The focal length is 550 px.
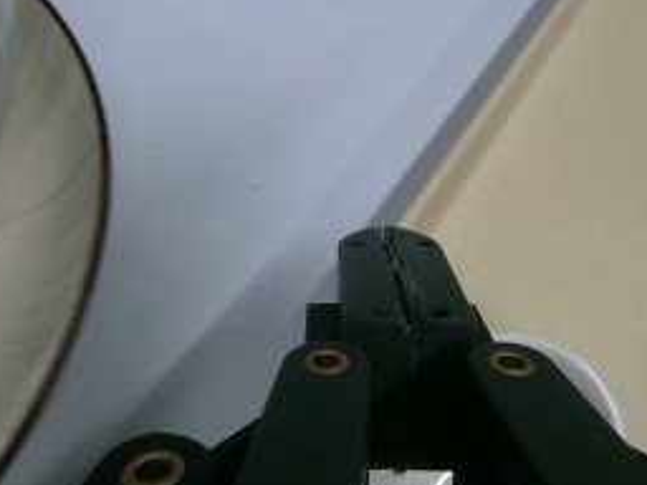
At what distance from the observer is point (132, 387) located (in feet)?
0.390

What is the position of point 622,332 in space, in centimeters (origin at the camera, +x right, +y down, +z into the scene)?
(7.6, 2.3, 13.7)

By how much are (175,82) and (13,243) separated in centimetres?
6.9

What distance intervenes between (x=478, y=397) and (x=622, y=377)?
0.281 ft

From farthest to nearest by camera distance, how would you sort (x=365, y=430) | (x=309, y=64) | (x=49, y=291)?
(x=309, y=64), (x=49, y=291), (x=365, y=430)

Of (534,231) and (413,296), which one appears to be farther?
(534,231)

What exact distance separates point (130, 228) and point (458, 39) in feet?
0.401

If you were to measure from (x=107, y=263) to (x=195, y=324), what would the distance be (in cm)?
2.6

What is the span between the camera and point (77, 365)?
0.394ft

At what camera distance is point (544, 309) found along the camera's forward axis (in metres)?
0.137

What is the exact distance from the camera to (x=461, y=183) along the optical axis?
148mm

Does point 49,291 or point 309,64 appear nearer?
point 49,291

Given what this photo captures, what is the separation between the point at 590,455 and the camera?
54mm

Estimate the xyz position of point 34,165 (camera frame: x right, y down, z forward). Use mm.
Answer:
(-62, -16, 118)

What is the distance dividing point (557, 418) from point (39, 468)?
0.326 ft

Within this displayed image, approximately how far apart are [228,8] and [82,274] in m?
0.110

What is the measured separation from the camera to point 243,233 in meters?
0.139

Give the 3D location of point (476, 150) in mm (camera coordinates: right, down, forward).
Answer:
(43, -26, 152)

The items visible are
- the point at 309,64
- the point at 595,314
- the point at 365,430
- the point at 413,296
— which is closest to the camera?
the point at 365,430

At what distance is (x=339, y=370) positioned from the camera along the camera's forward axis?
0.230 feet

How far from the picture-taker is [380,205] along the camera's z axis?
0.476ft

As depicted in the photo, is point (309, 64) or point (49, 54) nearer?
point (49, 54)

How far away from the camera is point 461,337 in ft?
0.250
